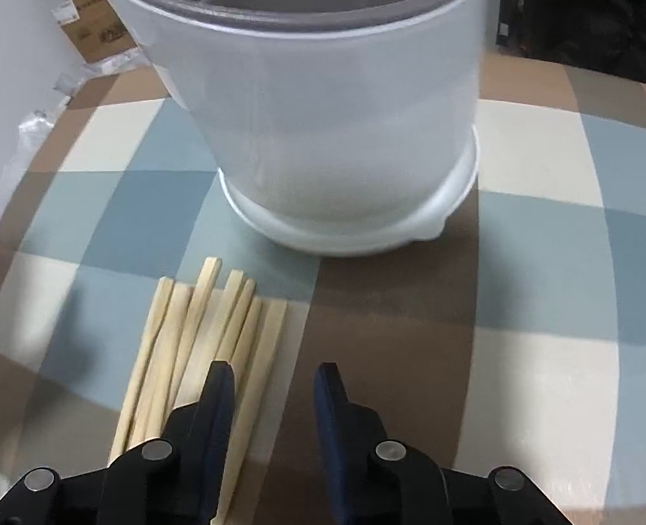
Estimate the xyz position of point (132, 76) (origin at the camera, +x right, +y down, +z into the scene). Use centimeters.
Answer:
(-14.0, -14.4, 25.0)

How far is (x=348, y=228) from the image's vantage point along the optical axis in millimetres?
136

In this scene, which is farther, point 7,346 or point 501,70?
point 501,70

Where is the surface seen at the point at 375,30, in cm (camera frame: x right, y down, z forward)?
(1.1, -4.4, 6.6)

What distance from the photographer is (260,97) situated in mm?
81

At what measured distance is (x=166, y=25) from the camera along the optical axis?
66mm

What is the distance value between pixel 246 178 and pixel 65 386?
127 millimetres

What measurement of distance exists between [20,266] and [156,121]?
0.123 meters

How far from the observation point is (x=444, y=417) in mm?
123

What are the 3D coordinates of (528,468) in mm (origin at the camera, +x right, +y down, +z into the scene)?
(73, 69, 108)

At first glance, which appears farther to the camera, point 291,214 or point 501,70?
point 501,70

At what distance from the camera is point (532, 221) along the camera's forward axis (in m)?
0.150

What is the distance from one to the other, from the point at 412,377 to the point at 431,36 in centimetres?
10.6

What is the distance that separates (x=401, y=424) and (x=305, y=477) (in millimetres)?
37

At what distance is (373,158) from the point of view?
0.102m

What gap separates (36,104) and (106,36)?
0.857ft

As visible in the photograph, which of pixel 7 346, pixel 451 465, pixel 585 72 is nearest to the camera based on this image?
pixel 451 465

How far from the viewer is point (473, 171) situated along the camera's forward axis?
14.8 cm

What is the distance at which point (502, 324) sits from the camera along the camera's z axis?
0.439 ft

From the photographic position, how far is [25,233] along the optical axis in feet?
0.643

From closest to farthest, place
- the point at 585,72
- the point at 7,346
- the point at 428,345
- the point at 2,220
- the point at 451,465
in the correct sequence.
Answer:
the point at 451,465 < the point at 428,345 < the point at 7,346 < the point at 585,72 < the point at 2,220

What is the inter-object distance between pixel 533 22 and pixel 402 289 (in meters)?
0.378
